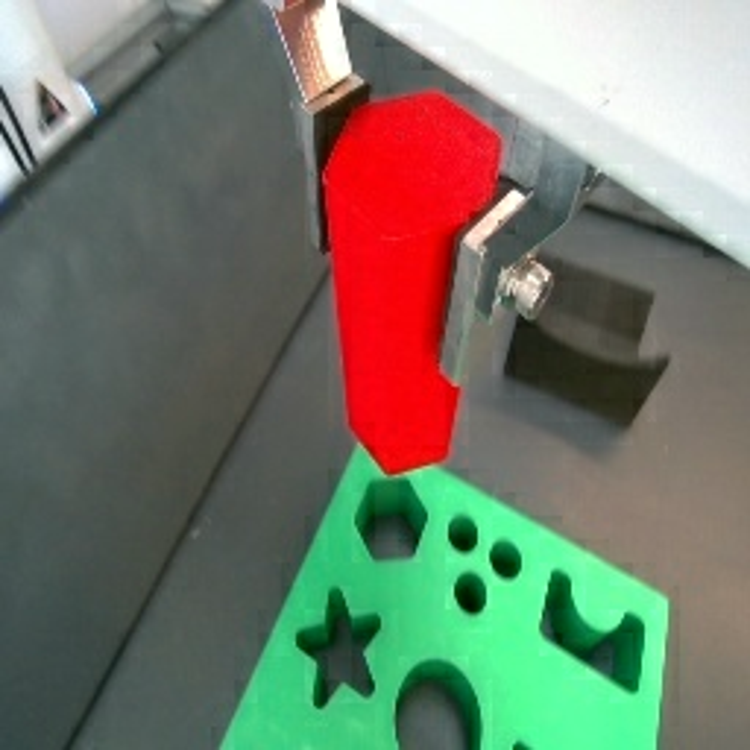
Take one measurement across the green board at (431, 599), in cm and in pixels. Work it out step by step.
True size ≈ 25.1 cm
Endpoints: (288, 599), (663, 599)
Size in the image = 663 - 288 = 375 px
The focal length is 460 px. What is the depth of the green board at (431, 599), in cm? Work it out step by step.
Distance = focal length · true size / size in the image = 460 · 25.1 / 375 = 30.8 cm
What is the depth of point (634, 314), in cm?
45.3
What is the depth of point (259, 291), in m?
0.451
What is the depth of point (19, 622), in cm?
30.0
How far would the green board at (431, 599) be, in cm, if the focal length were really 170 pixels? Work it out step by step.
Distance = focal length · true size / size in the image = 170 · 25.1 / 375 = 11.4 cm
